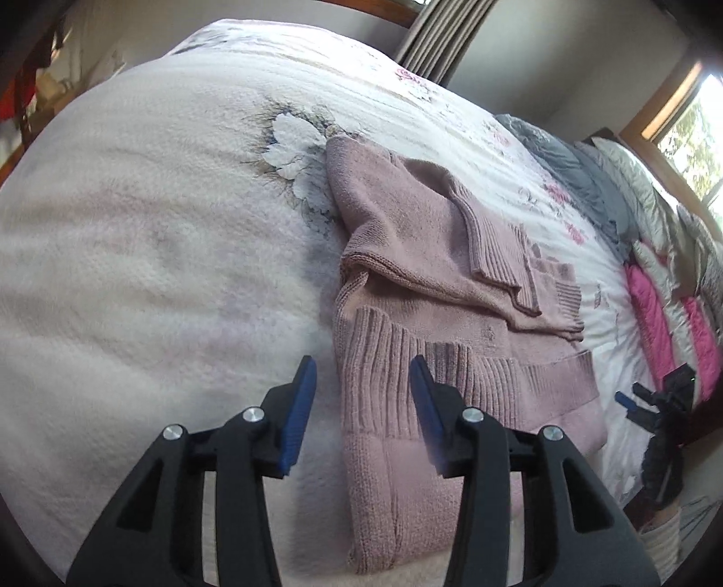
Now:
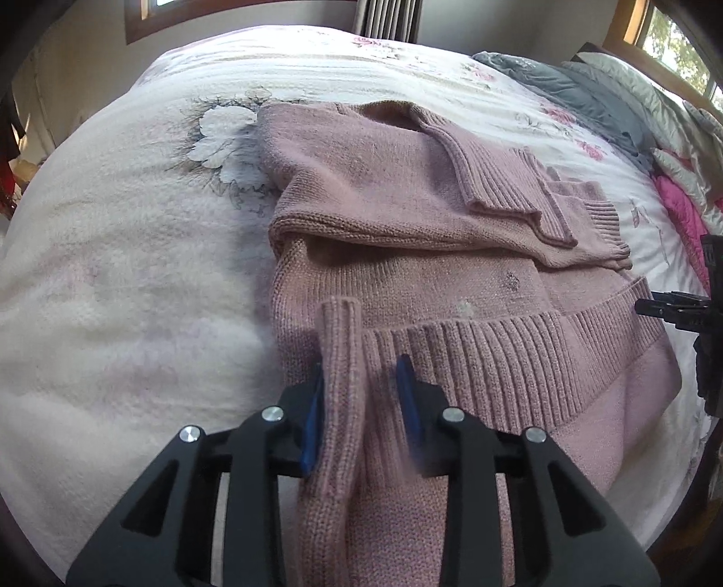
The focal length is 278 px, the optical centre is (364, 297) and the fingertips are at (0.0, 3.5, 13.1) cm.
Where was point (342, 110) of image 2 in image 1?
[394, 161]
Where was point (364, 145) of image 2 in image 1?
[410, 203]
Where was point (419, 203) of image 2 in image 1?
[441, 262]
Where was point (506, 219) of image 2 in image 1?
[495, 287]
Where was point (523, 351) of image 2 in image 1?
[489, 382]
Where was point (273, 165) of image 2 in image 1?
[348, 202]
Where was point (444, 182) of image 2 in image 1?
[458, 248]
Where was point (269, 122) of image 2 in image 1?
[342, 157]
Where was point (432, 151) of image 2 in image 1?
[455, 219]
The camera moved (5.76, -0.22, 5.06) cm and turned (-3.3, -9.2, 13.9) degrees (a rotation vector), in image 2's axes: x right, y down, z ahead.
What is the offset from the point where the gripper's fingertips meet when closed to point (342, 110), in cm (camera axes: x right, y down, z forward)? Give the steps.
In image 1: (394, 161)
Lens distortion: large, but it mostly cancels out here
Without the rotation = (394, 161) rotated by (3.3, 9.2, -13.9) degrees = (404, 128)
Disparity in x = 404 - 342 = 62 px
Pixels from centre = 404 - 364 = 40 px
Depth = (focal length * move right - pixels from centre * move ahead) / disparity = (278 * 5.76 - 40 * 5.06) / 62 = (1601.28 - 202.4) / 62 = 1398.88 / 62 = 22.6 cm
Right of the camera ≈ -2.1 cm
Down from the camera ≈ -18.2 cm
Offset = (right, down, depth) - fingertips = (-2.1, -18.2, 22.6) - (0.0, 3.5, 13.1) = (-2.1, -21.7, 9.5) cm
Between the fingers? no
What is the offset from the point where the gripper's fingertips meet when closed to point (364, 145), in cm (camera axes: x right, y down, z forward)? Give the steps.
In image 1: (410, 203)
Lens distortion: large, but it mostly cancels out here
Without the rotation = (410, 203) rotated by (3.3, 9.2, -13.9) degrees = (431, 167)
Disparity in x = 431 - 364 = 67 px
Pixels from centre = 431 - 364 = 67 px
Depth = (focal length * move right - pixels from centre * move ahead) / disparity = (278 * 5.76 - 67 * 5.06) / 67 = (1601.28 - 339.02) / 67 = 1262.26 / 67 = 18.8 cm
Right of the camera ≈ 0.0 cm
Down from the camera ≈ -11.5 cm
Offset = (right, down, depth) - fingertips = (0.0, -11.5, 18.8) - (0.0, 3.5, 13.1) = (0.0, -15.0, 5.7) cm
Between the fingers? no
